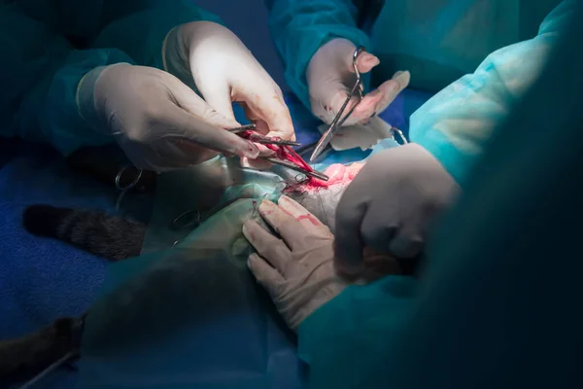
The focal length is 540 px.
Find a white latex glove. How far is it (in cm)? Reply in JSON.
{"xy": [156, 118], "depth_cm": 49.3}
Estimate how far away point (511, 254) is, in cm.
26.2
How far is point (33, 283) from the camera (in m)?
0.48
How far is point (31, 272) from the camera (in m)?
0.49
